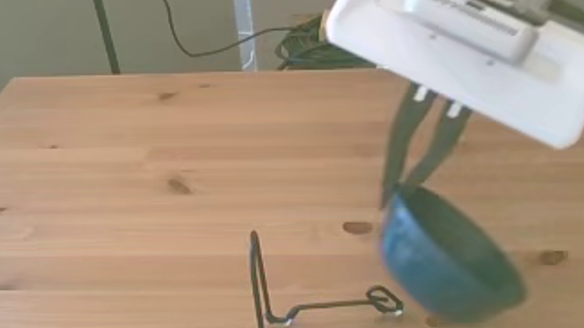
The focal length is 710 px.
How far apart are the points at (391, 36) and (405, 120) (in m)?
0.063
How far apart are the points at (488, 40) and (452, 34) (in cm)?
2.6
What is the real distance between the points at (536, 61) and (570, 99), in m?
0.035
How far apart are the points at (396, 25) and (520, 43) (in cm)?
8.9
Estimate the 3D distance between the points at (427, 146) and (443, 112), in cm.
2.8
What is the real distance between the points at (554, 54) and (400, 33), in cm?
10.9
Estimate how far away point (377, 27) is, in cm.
52.1
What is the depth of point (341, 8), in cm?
52.5
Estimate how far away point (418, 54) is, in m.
0.515
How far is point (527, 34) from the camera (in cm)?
49.4
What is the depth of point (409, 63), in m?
0.517
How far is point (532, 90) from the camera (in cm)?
49.6
